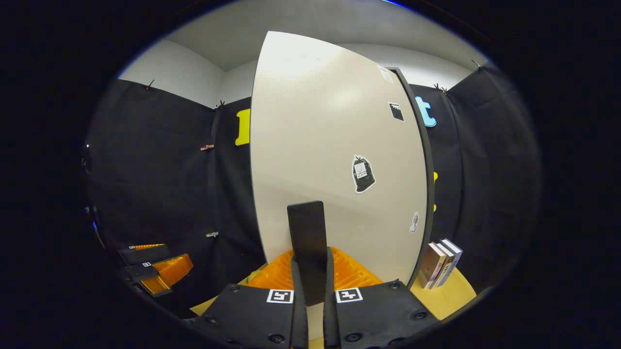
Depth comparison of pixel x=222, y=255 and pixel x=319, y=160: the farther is pixel x=222, y=255.
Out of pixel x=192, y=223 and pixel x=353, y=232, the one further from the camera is pixel x=192, y=223.
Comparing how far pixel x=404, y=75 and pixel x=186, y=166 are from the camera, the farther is pixel x=404, y=75.
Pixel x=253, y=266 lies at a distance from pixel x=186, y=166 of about 860 millimetres.
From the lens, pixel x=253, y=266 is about 809 millimetres away.
